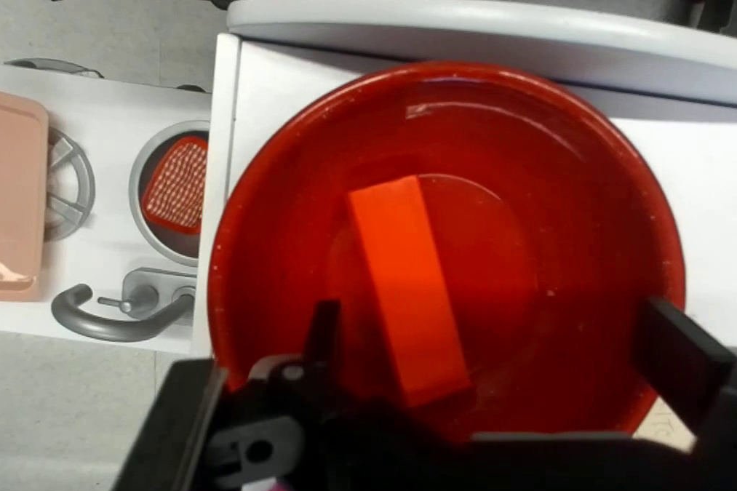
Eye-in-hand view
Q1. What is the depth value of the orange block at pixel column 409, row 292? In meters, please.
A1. 0.212 meters

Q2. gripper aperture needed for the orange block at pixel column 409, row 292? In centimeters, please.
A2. 2.8 centimeters

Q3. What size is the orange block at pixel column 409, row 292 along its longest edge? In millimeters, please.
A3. 90 millimeters

